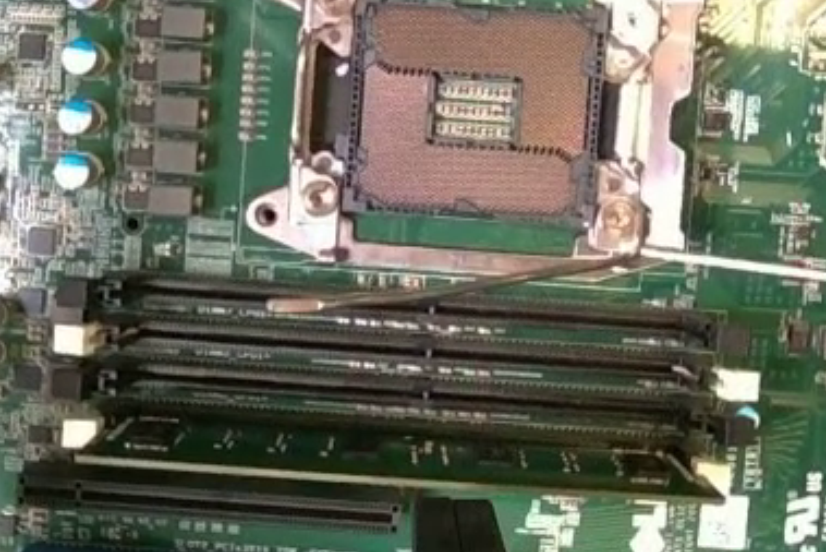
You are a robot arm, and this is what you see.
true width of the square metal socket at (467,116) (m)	0.06
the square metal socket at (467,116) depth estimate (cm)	20
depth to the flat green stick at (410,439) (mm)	200
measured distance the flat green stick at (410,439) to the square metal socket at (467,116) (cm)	8
